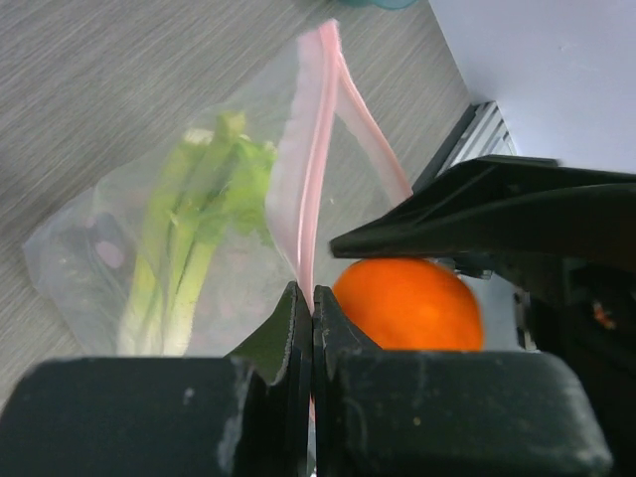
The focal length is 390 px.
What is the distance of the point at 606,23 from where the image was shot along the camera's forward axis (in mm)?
536

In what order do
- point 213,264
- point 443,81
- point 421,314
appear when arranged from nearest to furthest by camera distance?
point 421,314 → point 213,264 → point 443,81

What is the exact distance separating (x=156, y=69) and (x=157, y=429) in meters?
0.42

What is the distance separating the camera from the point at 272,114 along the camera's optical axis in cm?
43.9

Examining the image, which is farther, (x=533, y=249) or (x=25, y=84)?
(x=25, y=84)

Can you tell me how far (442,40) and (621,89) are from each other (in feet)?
0.92

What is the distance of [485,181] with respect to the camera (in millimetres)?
162

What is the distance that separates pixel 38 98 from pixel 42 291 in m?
0.17

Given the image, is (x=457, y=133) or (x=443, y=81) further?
(x=457, y=133)

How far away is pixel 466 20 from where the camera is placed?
0.63 m

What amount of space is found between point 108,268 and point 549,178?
36.9cm

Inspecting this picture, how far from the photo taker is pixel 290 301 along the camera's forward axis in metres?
0.12

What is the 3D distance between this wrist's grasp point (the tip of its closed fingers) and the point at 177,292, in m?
0.29

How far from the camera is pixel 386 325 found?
0.15m

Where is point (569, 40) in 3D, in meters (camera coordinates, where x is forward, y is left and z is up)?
(0.577, -0.376, 0.300)

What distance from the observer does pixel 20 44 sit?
315mm

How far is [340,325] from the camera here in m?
0.10

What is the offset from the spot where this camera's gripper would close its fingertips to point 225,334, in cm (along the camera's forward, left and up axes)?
(29.0, 10.3, -8.7)

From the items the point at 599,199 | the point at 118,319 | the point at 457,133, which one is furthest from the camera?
the point at 457,133

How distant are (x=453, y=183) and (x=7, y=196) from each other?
1.144 feet

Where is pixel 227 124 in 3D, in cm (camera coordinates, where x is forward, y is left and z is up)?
(41.8, 9.9, 12.4)

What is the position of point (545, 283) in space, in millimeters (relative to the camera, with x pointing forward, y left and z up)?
(160, -93, -18)

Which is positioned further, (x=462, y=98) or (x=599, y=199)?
(x=462, y=98)

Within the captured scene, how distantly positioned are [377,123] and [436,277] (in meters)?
0.44

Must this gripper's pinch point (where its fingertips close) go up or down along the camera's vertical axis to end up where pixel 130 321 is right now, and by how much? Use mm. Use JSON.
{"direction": "down", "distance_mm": 61}

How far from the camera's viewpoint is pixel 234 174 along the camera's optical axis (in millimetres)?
420

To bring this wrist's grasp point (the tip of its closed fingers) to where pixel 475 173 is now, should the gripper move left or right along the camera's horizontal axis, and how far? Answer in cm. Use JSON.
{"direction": "right", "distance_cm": 7.2}
